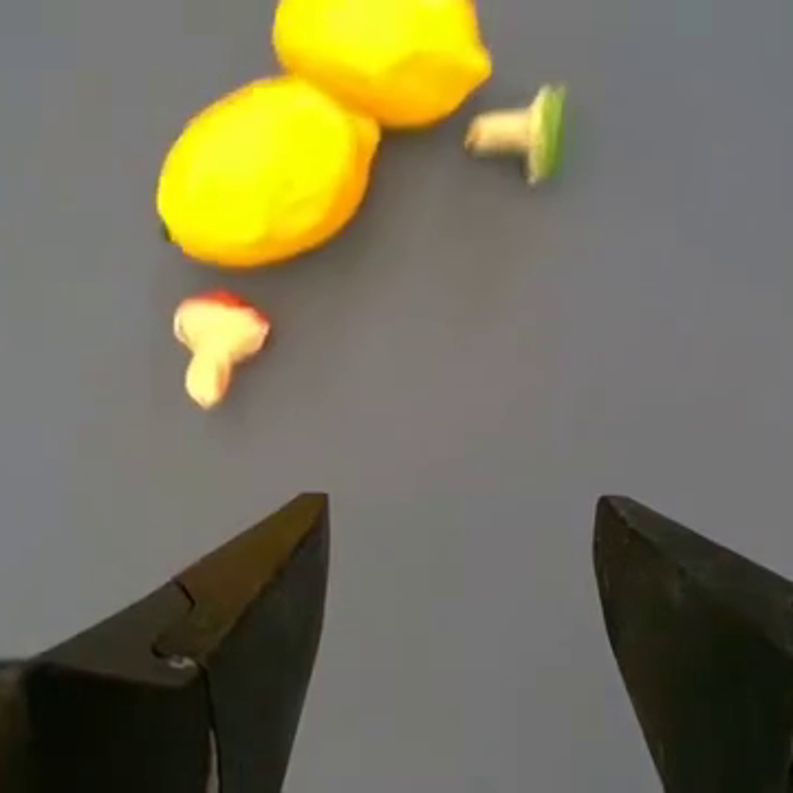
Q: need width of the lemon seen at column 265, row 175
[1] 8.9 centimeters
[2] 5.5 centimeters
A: 2
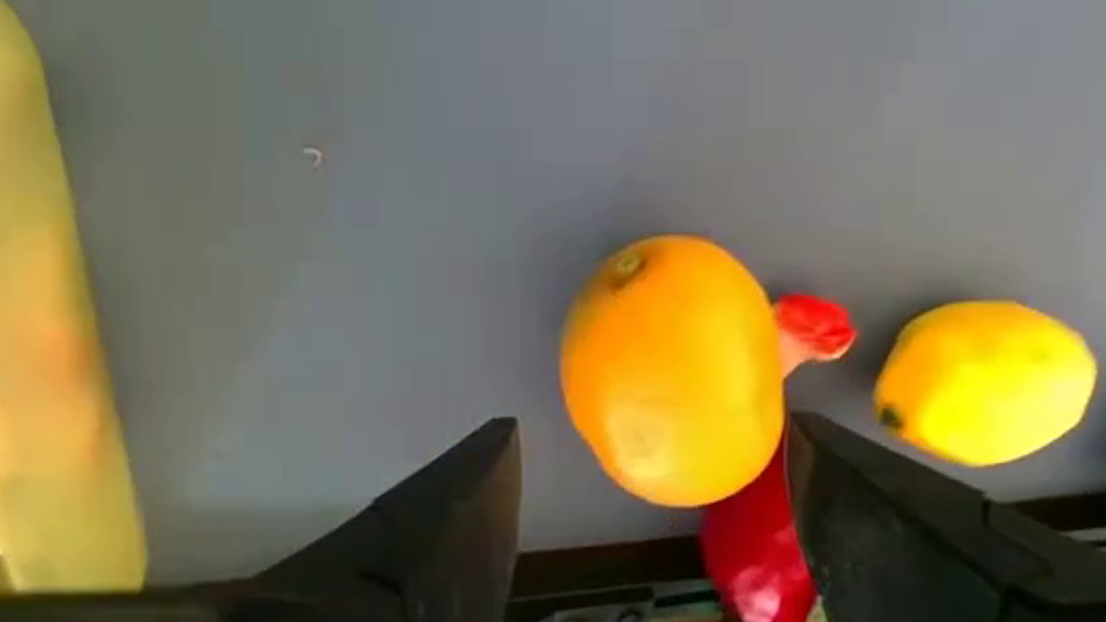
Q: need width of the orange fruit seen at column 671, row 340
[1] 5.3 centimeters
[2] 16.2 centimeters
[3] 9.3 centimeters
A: 1
